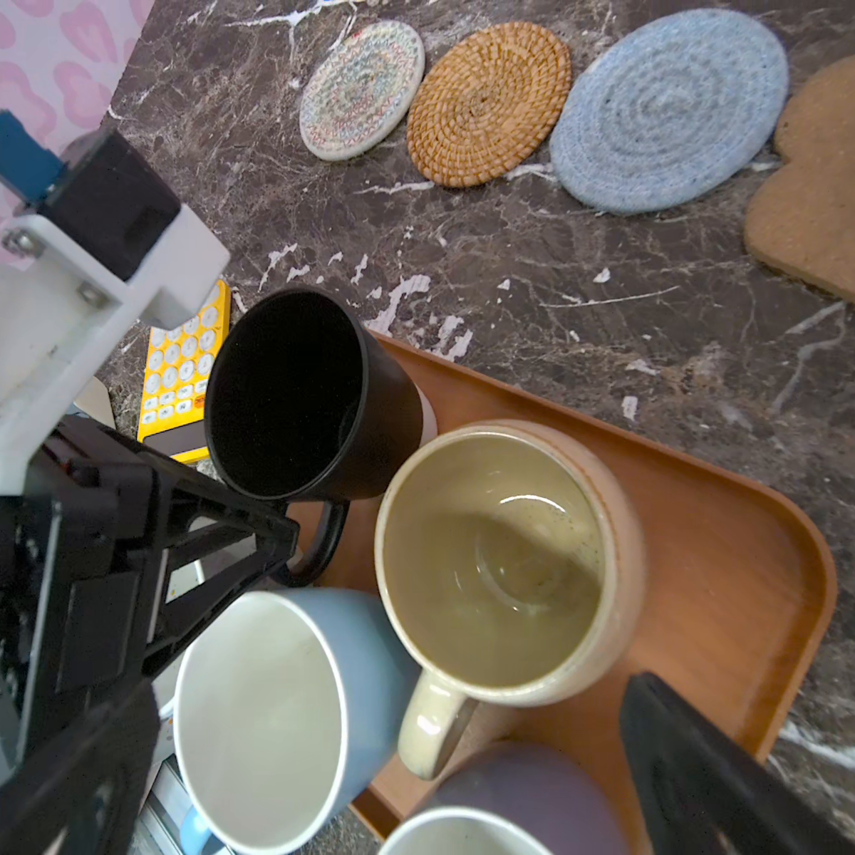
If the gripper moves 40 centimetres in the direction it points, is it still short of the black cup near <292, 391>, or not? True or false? false
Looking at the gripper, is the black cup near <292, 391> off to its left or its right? left
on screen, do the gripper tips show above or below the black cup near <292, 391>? below
